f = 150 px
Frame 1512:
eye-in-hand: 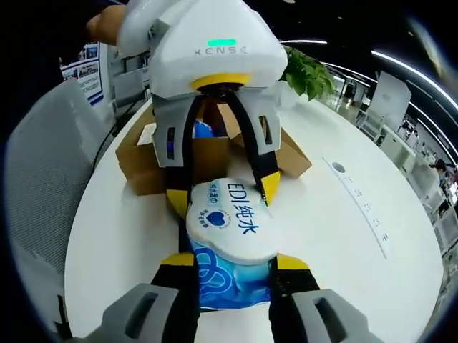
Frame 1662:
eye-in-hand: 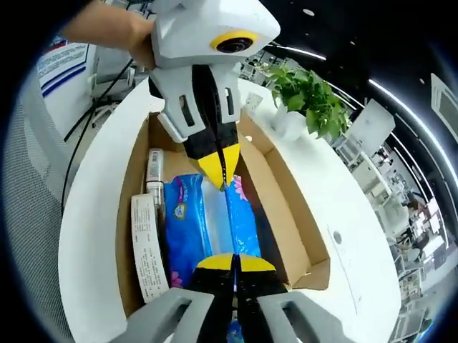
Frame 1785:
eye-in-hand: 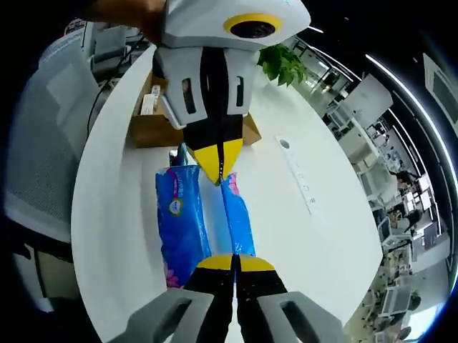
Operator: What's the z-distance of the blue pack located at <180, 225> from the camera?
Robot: Around 12.5 cm
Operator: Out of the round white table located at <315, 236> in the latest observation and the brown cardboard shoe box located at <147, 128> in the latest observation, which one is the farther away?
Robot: The round white table
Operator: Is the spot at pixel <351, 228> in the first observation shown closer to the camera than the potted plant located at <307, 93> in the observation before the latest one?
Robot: Yep
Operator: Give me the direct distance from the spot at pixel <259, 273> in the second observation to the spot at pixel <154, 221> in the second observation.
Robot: Around 11.7 cm
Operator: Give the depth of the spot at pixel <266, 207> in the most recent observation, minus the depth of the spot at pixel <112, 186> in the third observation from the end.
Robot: 12.1 cm
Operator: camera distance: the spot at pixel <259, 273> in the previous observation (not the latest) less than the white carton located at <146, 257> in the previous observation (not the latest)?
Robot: Yep
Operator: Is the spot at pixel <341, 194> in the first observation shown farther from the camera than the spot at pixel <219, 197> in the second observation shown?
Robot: Yep
